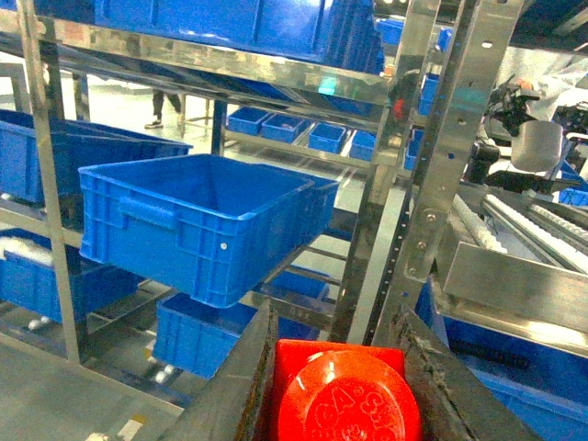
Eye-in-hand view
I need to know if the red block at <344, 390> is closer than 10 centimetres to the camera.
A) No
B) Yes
B
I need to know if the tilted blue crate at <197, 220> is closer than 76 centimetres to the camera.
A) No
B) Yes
B
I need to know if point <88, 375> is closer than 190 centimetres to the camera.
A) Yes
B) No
A
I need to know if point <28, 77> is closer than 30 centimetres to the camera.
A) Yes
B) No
B
